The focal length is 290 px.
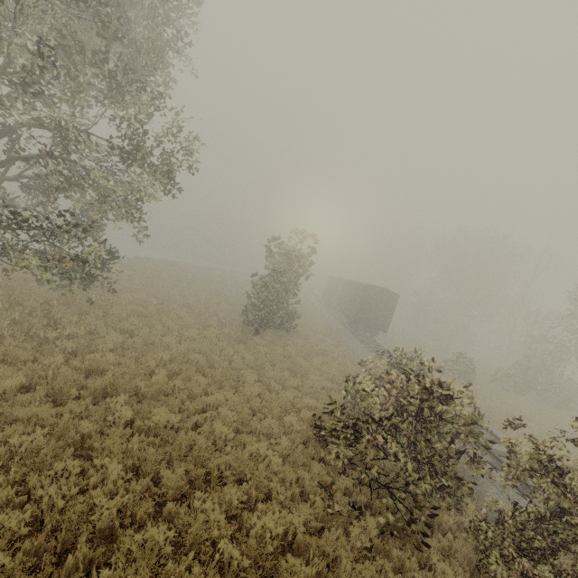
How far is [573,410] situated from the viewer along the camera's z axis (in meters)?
24.5

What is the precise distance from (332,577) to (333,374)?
432 inches

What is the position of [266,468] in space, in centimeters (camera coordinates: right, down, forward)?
(-54, 435, 702)

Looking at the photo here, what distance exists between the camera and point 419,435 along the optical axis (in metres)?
6.82

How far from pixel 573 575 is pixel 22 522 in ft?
26.6

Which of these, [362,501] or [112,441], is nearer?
[112,441]

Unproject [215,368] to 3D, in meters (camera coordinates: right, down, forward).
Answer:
(-2.98, 3.23, 11.70)

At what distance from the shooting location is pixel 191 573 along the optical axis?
4.33m

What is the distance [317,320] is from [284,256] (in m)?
12.5

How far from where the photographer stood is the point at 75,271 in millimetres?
10820

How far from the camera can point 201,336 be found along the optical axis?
48.2ft

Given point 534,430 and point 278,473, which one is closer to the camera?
point 278,473

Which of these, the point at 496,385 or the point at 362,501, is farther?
the point at 496,385

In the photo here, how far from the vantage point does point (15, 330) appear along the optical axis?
9594 mm

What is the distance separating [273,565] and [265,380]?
7311 millimetres

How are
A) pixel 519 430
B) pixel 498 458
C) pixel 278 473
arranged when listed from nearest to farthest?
1. pixel 278 473
2. pixel 498 458
3. pixel 519 430

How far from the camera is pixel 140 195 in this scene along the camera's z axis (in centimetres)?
911

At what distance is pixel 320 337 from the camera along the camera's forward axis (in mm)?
23000

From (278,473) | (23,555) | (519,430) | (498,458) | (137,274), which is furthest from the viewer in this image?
(137,274)
